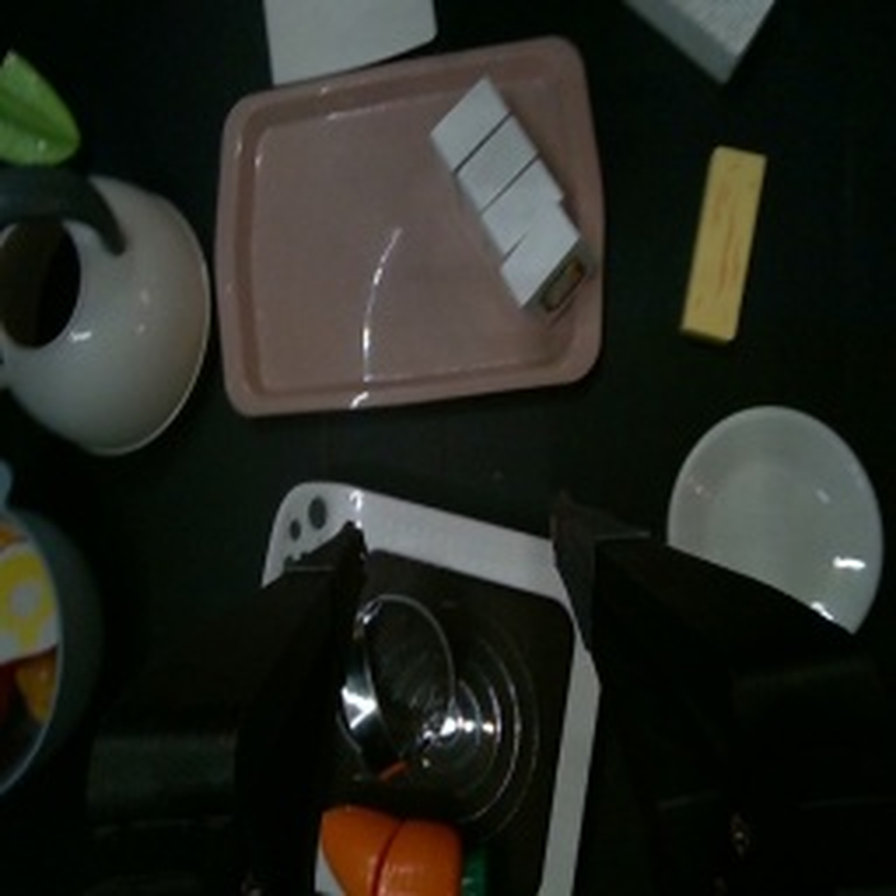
1. In the real world, how long is the pink tray? Reply in plain English.
The physical length of the pink tray comes to roughly 18.8 centimetres.
2. Tell me the distance from the viewpoint to the pink tray. Reply in plain English.
Seen from the camera, the pink tray lies at a depth of 27.3 centimetres.
